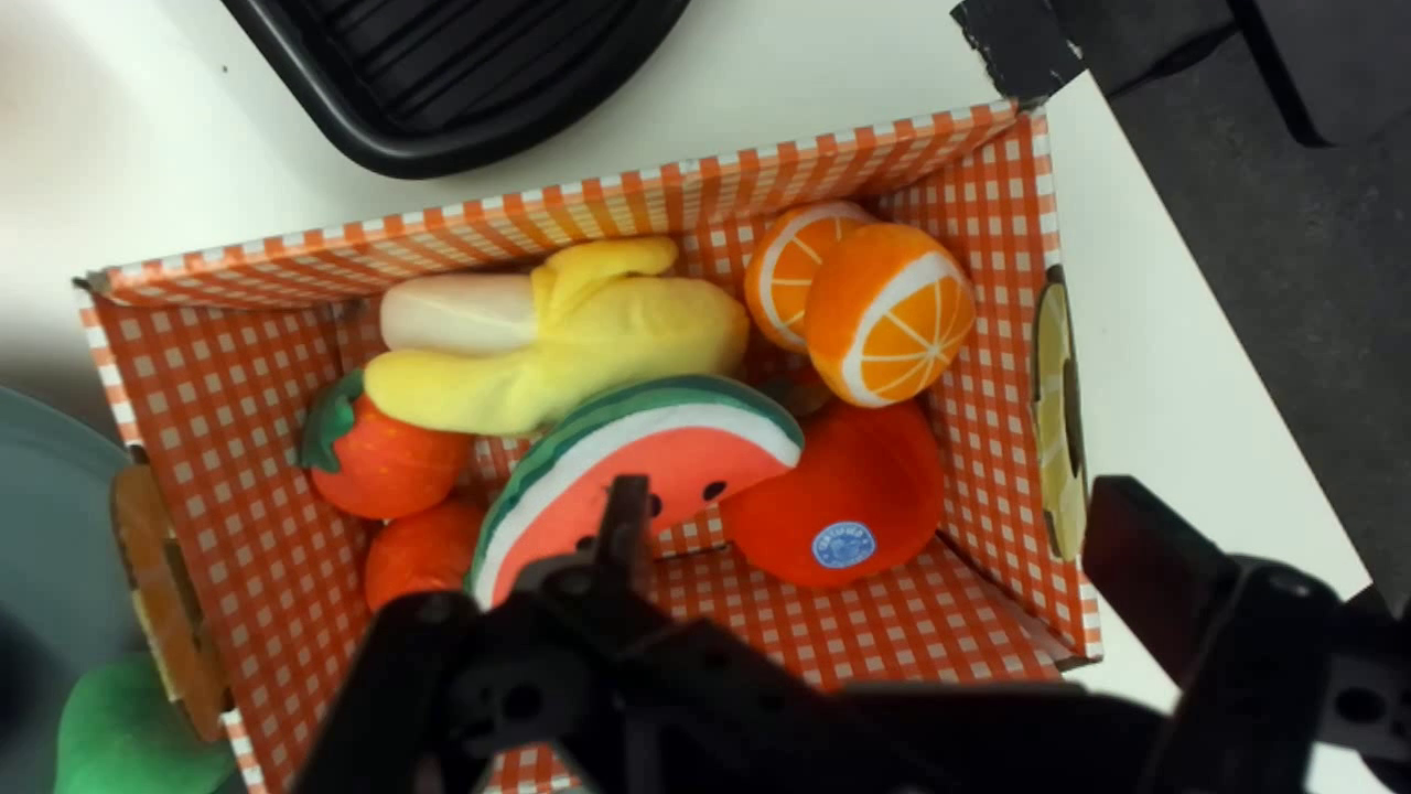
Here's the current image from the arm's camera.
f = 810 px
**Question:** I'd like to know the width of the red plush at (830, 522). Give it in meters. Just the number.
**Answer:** 0.078

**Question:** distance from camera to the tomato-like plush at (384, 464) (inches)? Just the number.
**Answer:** 10.5

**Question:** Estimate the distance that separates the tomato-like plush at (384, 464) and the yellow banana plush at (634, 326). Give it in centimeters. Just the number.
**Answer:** 9.4

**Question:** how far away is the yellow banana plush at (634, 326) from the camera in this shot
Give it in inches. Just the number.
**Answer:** 10.7

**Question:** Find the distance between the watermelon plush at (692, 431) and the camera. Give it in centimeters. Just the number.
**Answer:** 23.7

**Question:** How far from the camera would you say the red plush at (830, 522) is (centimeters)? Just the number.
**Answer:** 25.9

